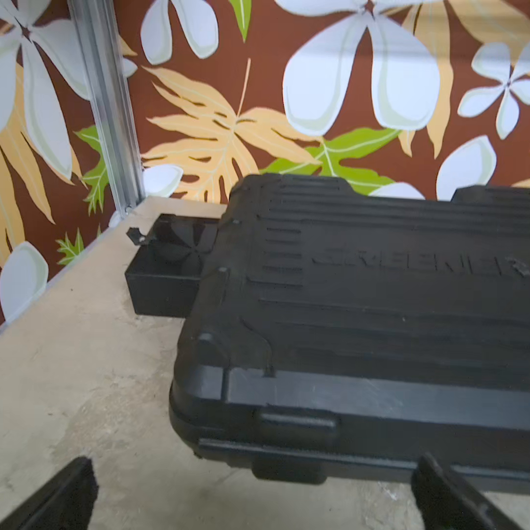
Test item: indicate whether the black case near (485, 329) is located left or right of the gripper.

right

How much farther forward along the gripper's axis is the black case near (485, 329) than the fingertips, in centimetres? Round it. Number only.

10

